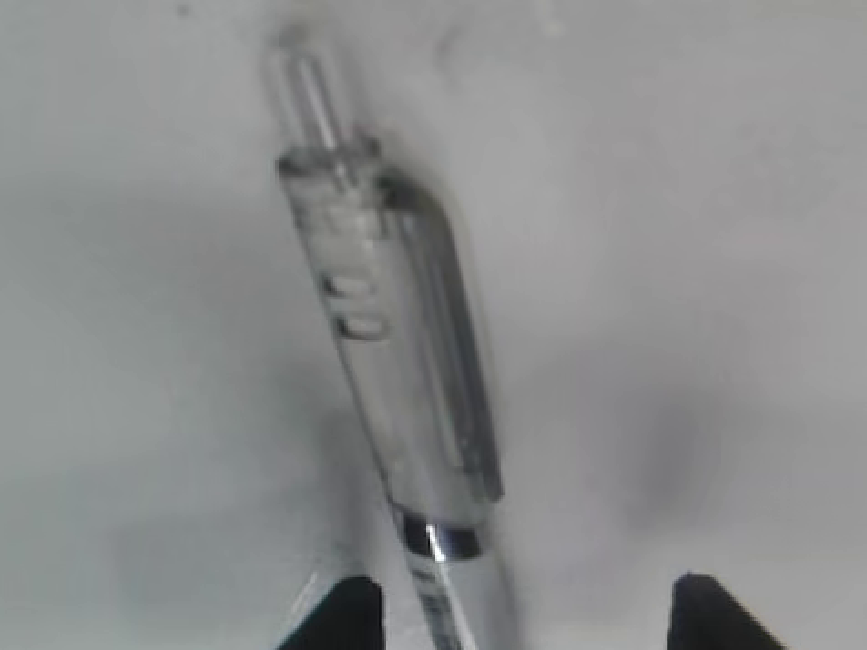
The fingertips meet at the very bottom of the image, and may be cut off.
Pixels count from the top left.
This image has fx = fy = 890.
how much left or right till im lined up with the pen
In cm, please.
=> left 1.4 centimeters
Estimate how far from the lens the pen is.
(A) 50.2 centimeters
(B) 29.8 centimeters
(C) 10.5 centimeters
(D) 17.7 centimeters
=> (C) 10.5 centimeters
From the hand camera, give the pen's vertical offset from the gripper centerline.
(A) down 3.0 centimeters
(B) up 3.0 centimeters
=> (B) up 3.0 centimeters
